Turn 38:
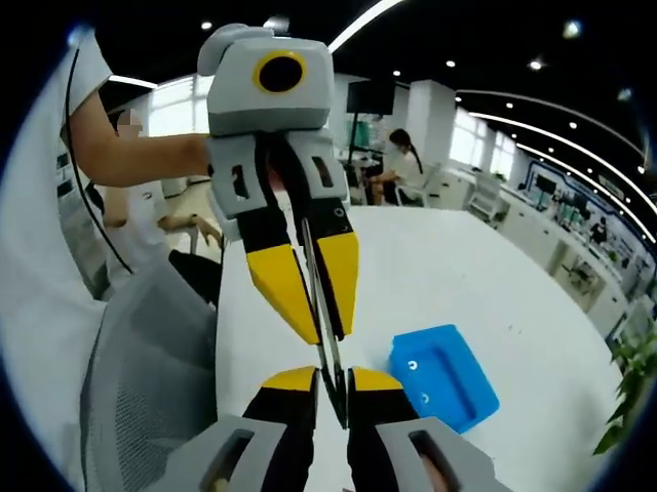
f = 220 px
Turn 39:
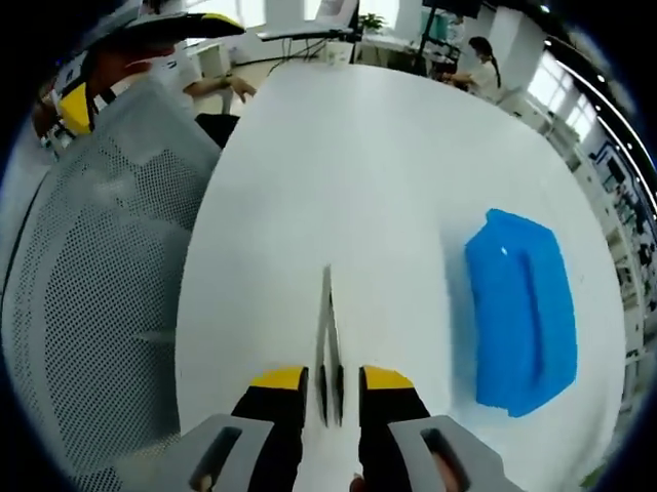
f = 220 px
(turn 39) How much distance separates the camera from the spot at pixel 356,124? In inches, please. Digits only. 10.2
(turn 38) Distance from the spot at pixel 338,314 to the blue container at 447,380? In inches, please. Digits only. 11.9
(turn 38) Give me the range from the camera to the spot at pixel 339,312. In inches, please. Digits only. 3.8
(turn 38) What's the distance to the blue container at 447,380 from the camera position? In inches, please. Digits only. 10.8
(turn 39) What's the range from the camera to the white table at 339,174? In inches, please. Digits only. 8.4
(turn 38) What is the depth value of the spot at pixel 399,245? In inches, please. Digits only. 24.2
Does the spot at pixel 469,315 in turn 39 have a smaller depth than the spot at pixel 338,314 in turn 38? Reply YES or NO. NO
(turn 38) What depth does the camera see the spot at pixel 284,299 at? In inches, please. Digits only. 3.5
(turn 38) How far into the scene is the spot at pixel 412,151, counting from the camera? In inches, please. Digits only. 72.2
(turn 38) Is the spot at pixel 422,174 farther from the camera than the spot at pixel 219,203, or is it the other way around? spot at pixel 422,174
